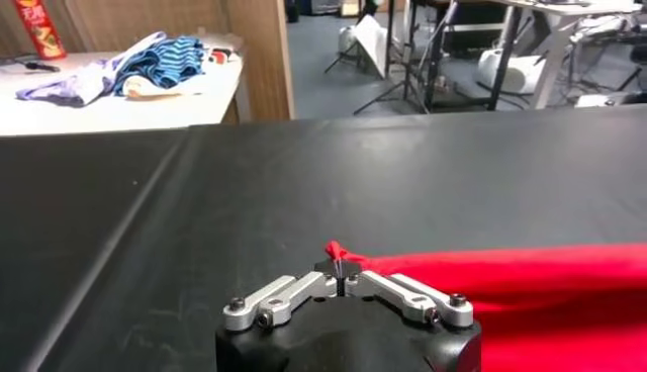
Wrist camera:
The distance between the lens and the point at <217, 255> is 33.4 centimeters.
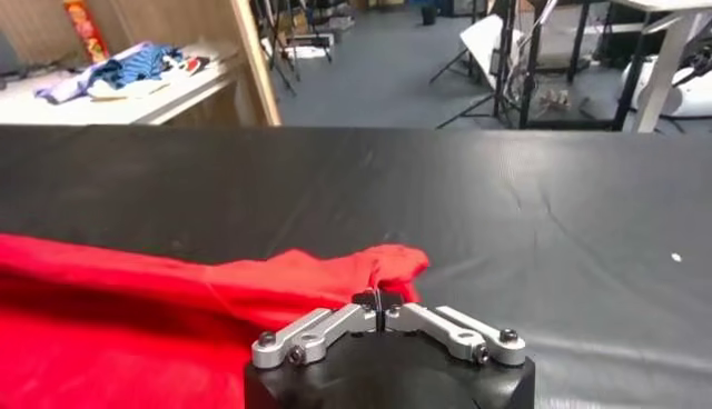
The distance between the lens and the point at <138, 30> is 137.7 centimeters.
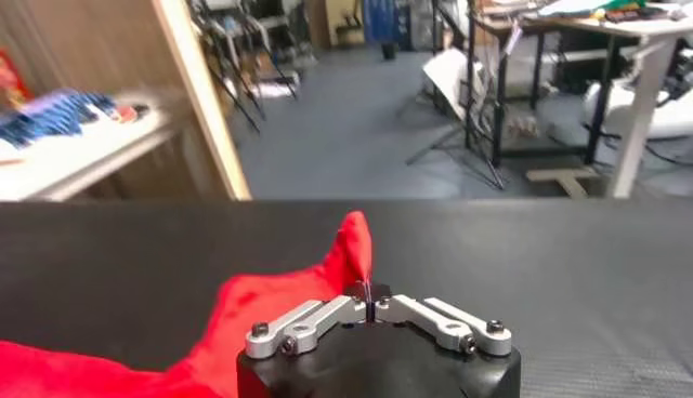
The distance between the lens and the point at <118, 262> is 35.0 centimeters.
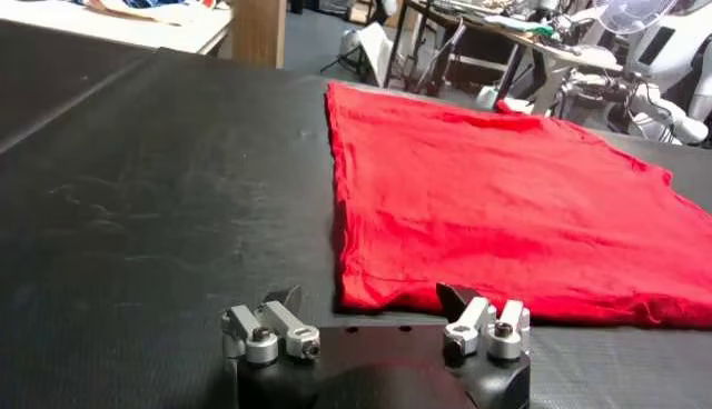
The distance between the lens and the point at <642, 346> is 26.1 centimeters.
